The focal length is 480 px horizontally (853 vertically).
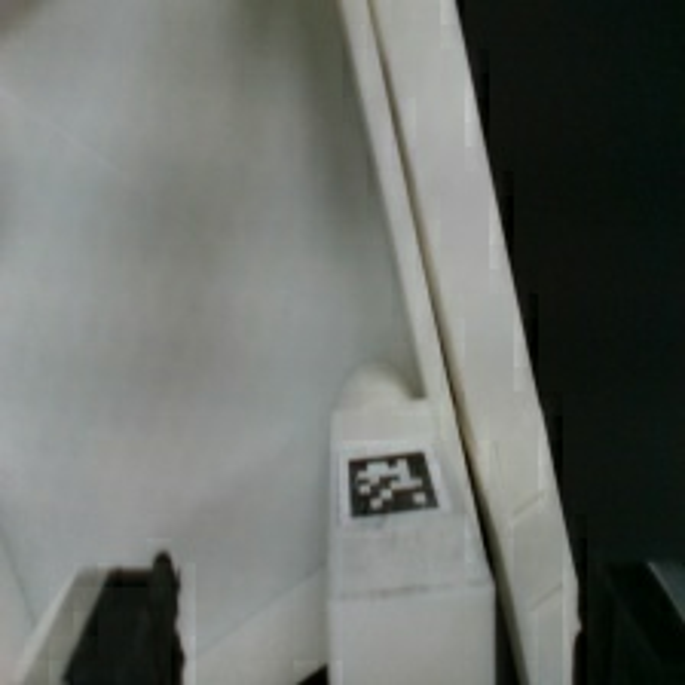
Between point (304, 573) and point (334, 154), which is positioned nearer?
point (334, 154)

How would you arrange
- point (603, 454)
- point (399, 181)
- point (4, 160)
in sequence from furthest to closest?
point (603, 454) > point (4, 160) > point (399, 181)

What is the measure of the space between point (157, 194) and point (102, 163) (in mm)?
18

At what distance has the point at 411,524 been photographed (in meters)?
0.103

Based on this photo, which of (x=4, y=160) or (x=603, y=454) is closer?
(x=4, y=160)

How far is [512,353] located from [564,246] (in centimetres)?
3.9

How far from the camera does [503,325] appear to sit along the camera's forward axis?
0.468 ft

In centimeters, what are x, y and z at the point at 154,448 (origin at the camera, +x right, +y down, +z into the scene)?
(-6.9, 2.2, 17.2)

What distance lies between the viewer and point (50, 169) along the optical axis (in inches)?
6.21

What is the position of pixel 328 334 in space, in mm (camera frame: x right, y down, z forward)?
(-6, 0, 168)

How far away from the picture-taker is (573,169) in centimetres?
16.2

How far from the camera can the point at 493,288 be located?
0.463 feet

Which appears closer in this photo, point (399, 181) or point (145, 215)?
point (399, 181)

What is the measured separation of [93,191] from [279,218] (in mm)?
61

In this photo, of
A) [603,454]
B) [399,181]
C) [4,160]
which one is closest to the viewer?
[399,181]

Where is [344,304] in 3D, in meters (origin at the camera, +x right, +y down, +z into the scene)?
(-0.001, -0.006, 0.166)

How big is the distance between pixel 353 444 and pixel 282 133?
64mm

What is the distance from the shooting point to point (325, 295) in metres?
0.166

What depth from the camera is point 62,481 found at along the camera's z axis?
17.3 centimetres

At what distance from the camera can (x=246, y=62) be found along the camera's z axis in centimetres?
15.4

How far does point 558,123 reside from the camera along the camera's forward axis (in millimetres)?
160

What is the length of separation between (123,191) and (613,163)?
0.533 feet

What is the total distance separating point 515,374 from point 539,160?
0.148 ft
